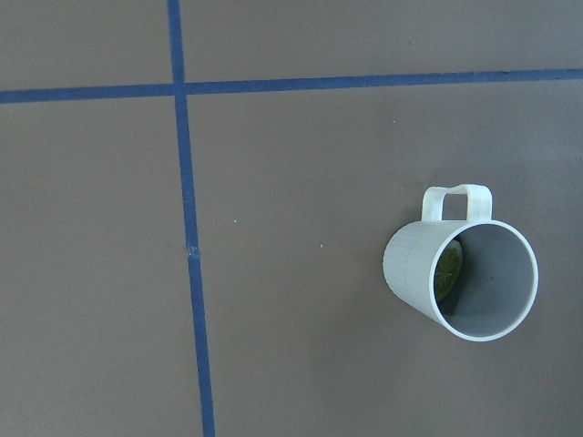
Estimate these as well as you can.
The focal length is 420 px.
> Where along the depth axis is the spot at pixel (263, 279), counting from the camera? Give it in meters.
about 0.366 meters
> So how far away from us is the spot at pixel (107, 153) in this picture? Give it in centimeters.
about 34.4 centimeters
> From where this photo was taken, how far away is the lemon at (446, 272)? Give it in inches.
about 14.8 inches
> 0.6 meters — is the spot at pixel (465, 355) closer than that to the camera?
yes
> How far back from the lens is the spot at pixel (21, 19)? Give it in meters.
about 0.332 meters
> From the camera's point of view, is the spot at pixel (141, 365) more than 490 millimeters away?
no
